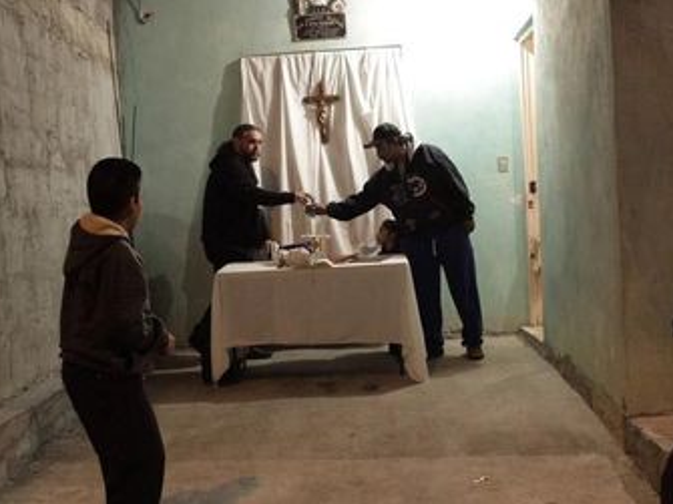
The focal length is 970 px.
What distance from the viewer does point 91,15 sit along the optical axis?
7.88 m

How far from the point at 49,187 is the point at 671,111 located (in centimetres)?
394

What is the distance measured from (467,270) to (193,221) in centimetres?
263

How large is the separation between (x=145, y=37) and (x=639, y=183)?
5.28m

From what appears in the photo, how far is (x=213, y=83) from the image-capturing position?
8.78 m

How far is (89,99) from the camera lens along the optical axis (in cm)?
764

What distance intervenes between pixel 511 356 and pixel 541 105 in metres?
1.94

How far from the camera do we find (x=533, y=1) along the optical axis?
732 centimetres

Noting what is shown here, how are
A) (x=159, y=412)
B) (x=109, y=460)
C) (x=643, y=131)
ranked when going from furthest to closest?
(x=159, y=412) → (x=643, y=131) → (x=109, y=460)

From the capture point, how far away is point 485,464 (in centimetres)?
491

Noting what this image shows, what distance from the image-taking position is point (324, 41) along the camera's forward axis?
8.70 meters

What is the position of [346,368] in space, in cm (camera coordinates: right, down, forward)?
(8, 89, 739)

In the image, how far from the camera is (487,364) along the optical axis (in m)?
7.36

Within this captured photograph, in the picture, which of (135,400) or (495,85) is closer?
(135,400)

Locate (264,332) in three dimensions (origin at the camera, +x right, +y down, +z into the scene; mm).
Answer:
(-492, 548, 6595)

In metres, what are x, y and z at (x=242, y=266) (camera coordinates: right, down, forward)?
(-0.68, 0.10, 7.00)

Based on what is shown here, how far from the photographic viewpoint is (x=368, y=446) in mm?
5301

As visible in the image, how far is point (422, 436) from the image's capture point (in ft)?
17.8

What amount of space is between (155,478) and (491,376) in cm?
385

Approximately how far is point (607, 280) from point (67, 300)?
9.80 feet

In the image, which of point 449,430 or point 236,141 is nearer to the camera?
point 449,430

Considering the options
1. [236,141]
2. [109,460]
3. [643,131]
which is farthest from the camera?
[236,141]

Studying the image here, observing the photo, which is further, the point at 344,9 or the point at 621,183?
the point at 344,9
